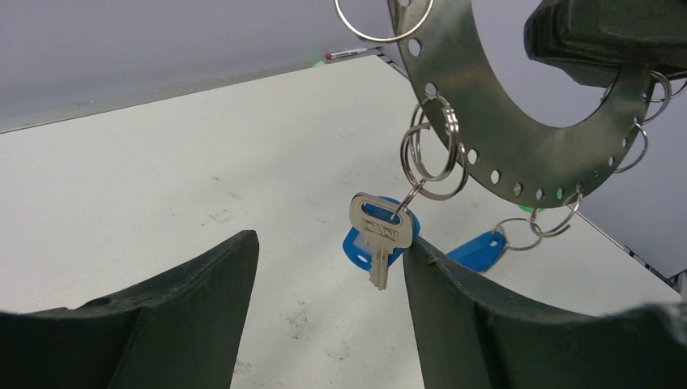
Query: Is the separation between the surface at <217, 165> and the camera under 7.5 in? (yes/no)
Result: No
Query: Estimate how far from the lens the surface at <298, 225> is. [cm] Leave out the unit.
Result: 41.3
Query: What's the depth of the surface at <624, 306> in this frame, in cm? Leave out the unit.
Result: 49.8
